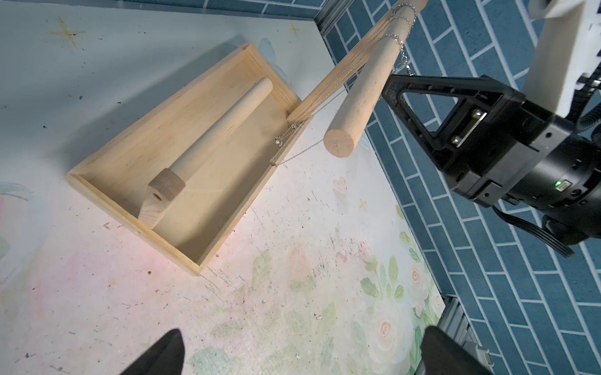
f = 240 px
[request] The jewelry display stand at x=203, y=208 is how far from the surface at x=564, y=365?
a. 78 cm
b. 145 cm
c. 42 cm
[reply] a
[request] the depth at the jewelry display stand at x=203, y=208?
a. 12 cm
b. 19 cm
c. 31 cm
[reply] c
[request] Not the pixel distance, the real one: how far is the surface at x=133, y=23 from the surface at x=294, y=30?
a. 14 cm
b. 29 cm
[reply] b
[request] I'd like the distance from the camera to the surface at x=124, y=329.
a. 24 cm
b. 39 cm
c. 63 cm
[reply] a
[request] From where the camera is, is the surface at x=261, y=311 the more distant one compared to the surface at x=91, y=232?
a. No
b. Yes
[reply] b
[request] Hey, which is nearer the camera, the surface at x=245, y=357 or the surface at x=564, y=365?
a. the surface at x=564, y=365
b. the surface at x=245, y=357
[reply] b
